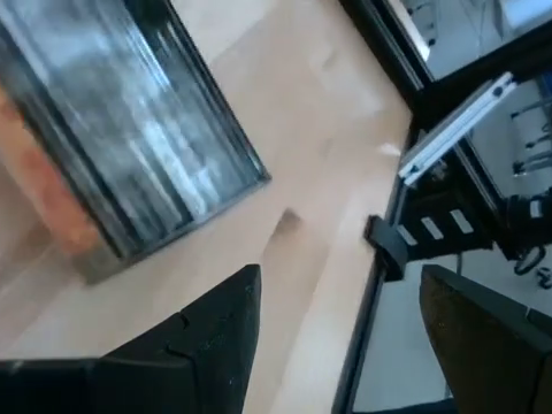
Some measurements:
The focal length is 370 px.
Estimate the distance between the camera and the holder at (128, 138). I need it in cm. 10.9 centimeters
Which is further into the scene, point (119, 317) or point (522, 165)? point (522, 165)
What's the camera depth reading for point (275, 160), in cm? 24.9 centimeters
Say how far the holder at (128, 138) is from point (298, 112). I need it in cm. 19.0 centimeters
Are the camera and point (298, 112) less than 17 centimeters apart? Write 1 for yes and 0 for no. 0
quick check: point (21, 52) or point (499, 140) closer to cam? point (21, 52)
